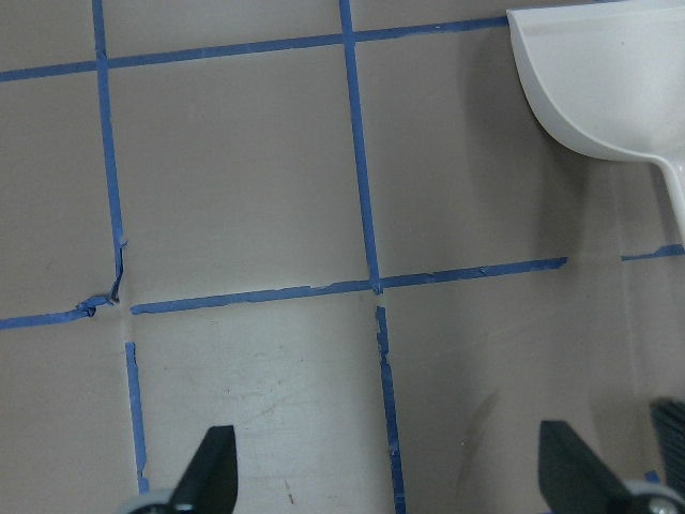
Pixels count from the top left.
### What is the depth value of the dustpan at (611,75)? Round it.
48 cm.

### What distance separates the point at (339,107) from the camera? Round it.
48 cm.

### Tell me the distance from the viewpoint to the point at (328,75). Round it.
48 cm.

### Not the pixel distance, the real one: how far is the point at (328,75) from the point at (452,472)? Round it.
40 cm.

